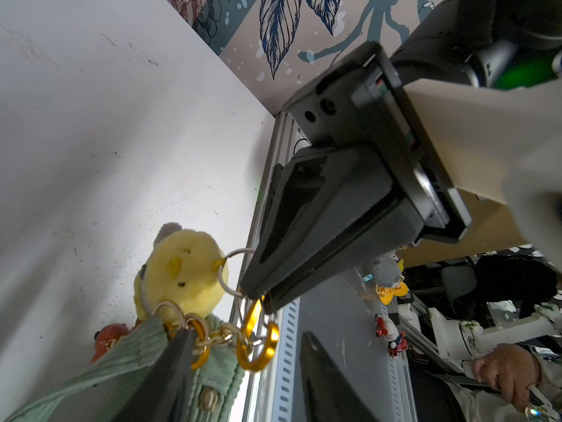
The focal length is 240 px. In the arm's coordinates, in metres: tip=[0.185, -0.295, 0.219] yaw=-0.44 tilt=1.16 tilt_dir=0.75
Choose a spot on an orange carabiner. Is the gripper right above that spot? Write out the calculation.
Orange carabiner: at (260, 362)
Going straight down, the gripper lands at: (111, 353)
Offset right in the picture ≈ 0.010 m
Offset up in the picture ≈ -0.007 m
Picture right, in the arm's axes = (cos(yaw), sin(yaw)) = (cos(-0.44), sin(-0.44)) = (0.905, -0.426)
Picture up, in the arm's axes = (-sin(yaw), cos(yaw)) = (0.426, 0.905)
Move = offset right * picture right + offset up * picture up = 0.010 * (0.905, -0.426) + (-0.007) * (0.426, 0.905) = (0.006, -0.011) m
Goal = tip + move = (0.185, -0.295) + (0.006, -0.011) = (0.191, -0.306) m
Length of the move = sqrt(0.006^2 + (-0.011)^2) = 0.013 m
Lined up (within 0.02 m)? 0.013 < 0.02, so yes
